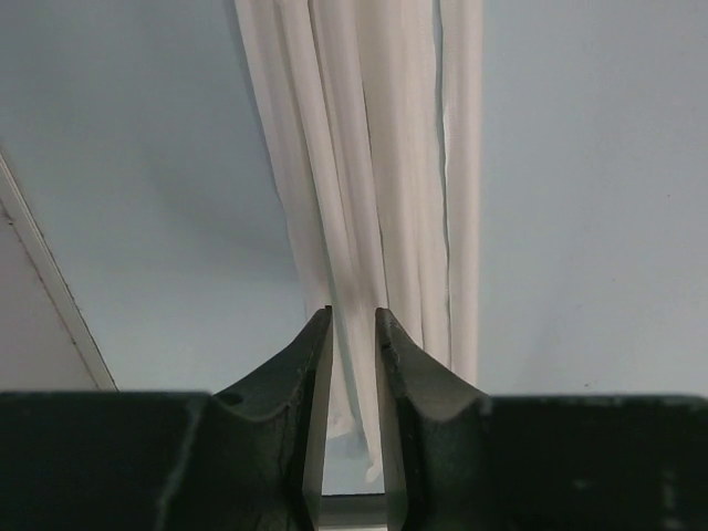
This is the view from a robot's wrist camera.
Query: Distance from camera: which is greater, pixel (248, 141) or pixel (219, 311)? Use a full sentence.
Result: Between pixel (248, 141) and pixel (219, 311), the one lying at greater depth is pixel (219, 311).
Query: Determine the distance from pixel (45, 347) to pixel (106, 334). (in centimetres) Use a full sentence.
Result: A straight line from pixel (45, 347) to pixel (106, 334) would be 2.9 centimeters long.
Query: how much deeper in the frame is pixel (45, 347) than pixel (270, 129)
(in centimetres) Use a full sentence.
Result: The depth of pixel (45, 347) minus the depth of pixel (270, 129) comes out to 5.2 centimeters.
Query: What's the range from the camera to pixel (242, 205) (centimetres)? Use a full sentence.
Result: The distance from the camera to pixel (242, 205) is 14.4 centimeters.
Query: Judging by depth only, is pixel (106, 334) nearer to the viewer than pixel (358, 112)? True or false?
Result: false
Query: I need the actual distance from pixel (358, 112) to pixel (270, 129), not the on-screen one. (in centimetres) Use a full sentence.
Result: The direct distance between pixel (358, 112) and pixel (270, 129) works out to 2.7 centimeters.
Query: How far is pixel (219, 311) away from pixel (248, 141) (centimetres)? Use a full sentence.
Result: A string stretched from pixel (219, 311) to pixel (248, 141) would measure 7.1 centimeters.
